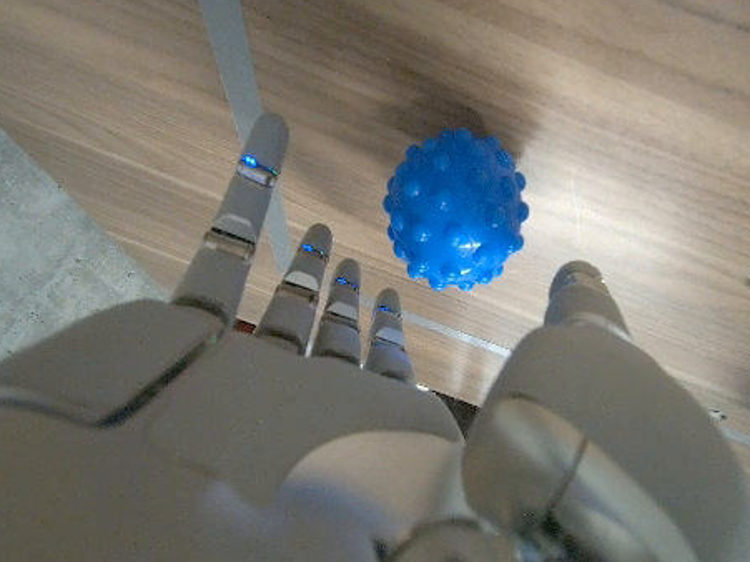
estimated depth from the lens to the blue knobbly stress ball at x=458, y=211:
13 cm
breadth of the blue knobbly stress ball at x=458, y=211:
5 cm
